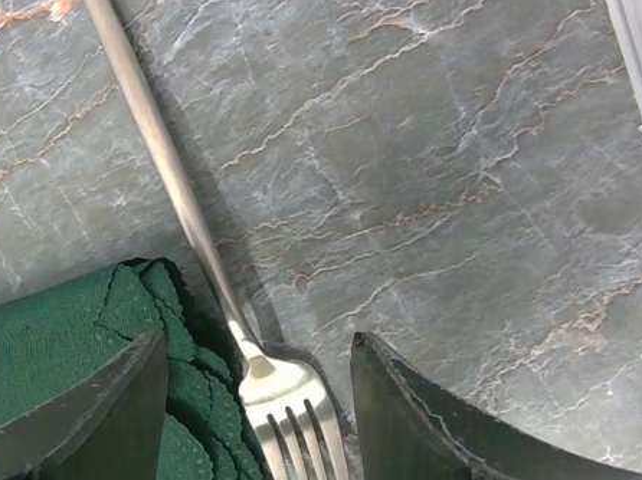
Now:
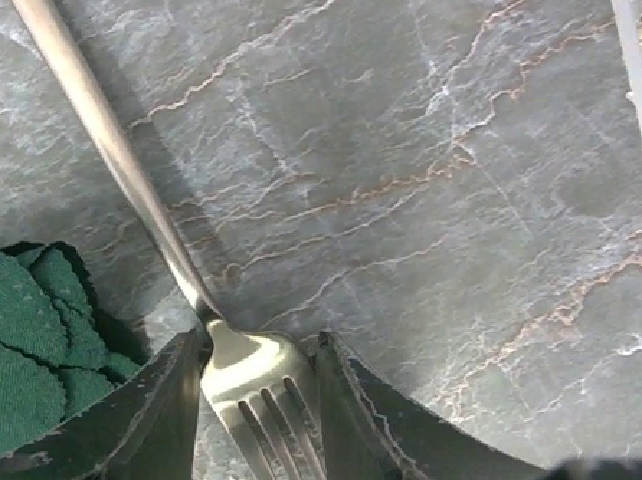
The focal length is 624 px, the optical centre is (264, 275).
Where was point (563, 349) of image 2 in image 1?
[589, 353]
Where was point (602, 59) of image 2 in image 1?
[615, 98]
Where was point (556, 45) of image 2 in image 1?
[571, 88]
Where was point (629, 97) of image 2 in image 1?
[641, 129]
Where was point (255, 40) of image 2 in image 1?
[318, 97]
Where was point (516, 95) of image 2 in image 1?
[536, 132]
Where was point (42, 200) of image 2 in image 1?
[157, 225]
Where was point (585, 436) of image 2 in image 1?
[613, 434]
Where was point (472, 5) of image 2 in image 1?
[496, 59]
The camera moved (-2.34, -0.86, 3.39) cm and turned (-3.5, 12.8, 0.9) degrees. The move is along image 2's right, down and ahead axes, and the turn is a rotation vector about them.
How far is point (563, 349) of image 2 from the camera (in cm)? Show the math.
In image 1: (589, 353)
Lens distortion: small
Corrected for the turn = (589, 353) rotated by (3.5, -12.8, -0.9) degrees = (427, 306)
Parallax in x = 427 - 563 = -136 px
Pixels from centre = 427 - 264 = 163 px
Depth = (focal length * move right - pixels from centre * move ahead) / parallax = (624 * (-2.34) - 163 * 3.39) / (-136) = (-1460.16 - 552.57) / (-136) = -2012.73 / (-136) = 14.8 cm
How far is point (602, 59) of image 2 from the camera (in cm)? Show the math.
In image 1: (615, 98)
Lens distortion: small
Corrected for the turn = (615, 98) rotated by (3.5, -12.8, -0.9) degrees = (451, 70)
Parallax in x = 451 - 602 = -151 px
Pixels from centre = 451 - 264 = 187 px
Depth = (focal length * move right - pixels from centre * move ahead) / parallax = (624 * (-2.34) - 187 * 3.39) / (-151) = (-1460.16 - 633.93) / (-151) = -2094.09 / (-151) = 13.9 cm
